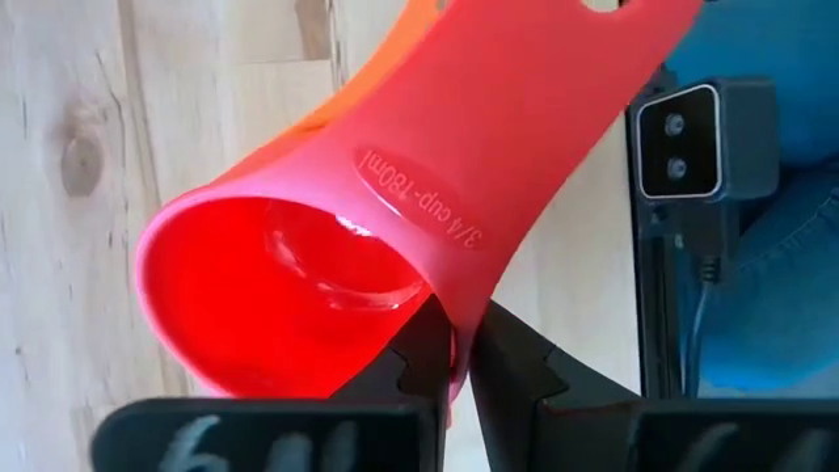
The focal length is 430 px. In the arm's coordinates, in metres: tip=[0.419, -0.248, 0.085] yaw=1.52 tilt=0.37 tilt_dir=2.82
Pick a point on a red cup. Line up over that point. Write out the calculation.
Red cup: pixel (371, 215)
Going straight down, the gripper lands at: (426, 281)
Offset right in the picture ~ -0.022 m
Offset up in the picture ~ 0.024 m
Picture right, in the arm's axes = (cos(yaw), sin(yaw)) = (cos(1.52), sin(1.52)) = (0.051, 0.999)
Picture up, in the arm's axes = (-sin(yaw), cos(yaw)) = (-0.999, 0.051)
Move = offset right * picture right + offset up * picture up = -0.022 * (0.051, 0.999) + 0.024 * (-0.999, 0.051) = (-0.025, -0.021) m
New position = tip + move = (0.419, -0.248) + (-0.025, -0.021) = (0.394, -0.269) m
Length of the move = sqrt((-0.025)**2 + (-0.021)**2) = 0.033 m
Lined up already (within 0.02 m)? 0.033 >= 0.02, so no
